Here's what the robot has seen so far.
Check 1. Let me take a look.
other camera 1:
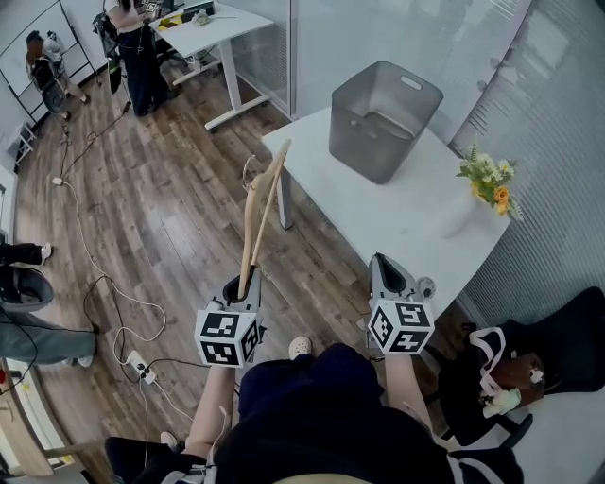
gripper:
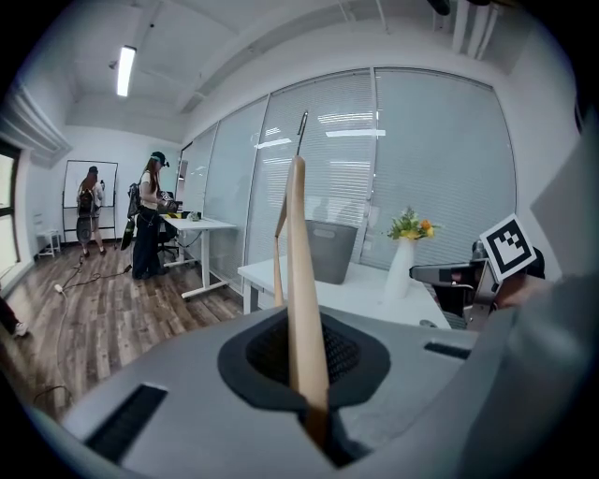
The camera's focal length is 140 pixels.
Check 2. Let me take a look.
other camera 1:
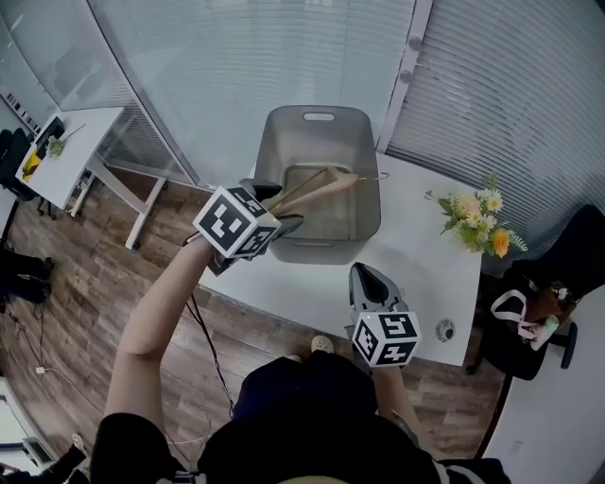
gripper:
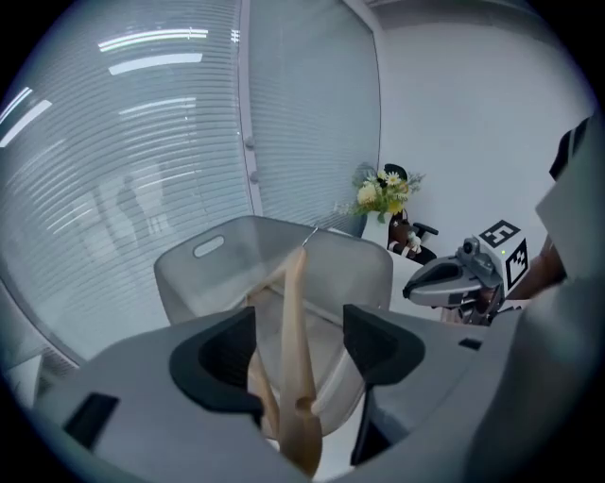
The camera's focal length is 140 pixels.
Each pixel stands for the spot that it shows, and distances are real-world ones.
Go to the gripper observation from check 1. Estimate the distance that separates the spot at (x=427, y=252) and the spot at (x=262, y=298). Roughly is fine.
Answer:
5 ft
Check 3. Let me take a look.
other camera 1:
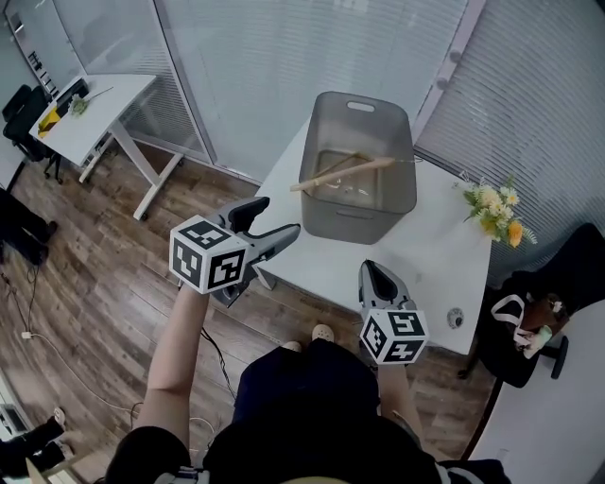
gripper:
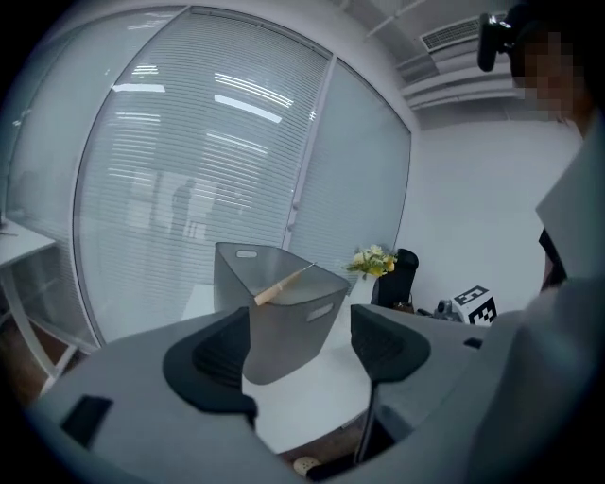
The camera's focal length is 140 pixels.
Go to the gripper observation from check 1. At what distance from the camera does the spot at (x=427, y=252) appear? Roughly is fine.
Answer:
2 ft
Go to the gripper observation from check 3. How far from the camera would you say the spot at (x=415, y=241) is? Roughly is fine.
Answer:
4 ft
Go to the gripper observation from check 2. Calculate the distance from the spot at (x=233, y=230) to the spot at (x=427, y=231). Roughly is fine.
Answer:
5 ft
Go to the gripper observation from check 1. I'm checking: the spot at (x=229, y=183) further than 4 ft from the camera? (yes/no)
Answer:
Yes
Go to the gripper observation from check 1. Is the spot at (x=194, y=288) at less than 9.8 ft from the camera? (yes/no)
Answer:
Yes
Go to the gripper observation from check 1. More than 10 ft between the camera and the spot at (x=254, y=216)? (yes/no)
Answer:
No
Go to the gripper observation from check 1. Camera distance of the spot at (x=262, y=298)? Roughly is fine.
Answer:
5 ft
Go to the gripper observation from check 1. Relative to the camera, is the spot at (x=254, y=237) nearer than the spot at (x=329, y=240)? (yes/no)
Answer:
No
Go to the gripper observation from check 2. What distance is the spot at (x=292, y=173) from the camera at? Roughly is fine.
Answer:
2 ft
